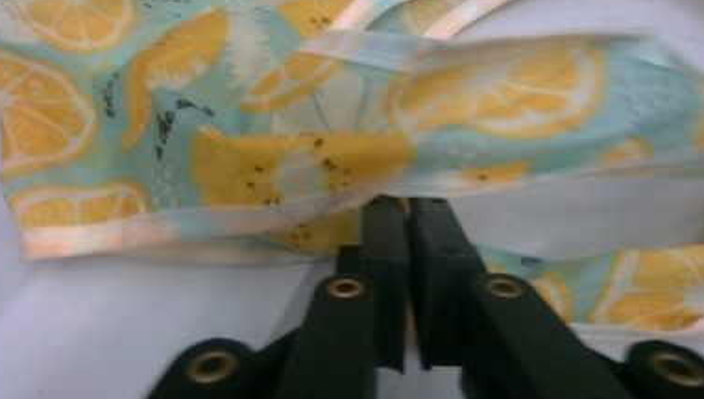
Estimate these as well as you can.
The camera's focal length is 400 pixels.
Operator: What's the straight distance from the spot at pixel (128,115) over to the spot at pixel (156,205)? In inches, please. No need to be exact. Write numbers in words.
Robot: One inch.
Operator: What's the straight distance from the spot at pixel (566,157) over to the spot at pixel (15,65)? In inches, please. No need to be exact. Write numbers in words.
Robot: Six inches.
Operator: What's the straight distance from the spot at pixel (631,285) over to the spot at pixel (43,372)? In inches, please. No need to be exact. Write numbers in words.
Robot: Six inches.
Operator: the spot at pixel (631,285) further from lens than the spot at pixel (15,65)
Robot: No.
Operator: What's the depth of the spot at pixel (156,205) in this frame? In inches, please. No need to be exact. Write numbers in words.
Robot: Four inches.
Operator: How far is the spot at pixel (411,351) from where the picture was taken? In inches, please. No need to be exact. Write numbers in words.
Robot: Three inches.
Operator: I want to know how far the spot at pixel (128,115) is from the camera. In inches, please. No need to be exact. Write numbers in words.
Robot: Four inches.
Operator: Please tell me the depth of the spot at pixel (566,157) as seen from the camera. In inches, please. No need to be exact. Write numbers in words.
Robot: Four inches.
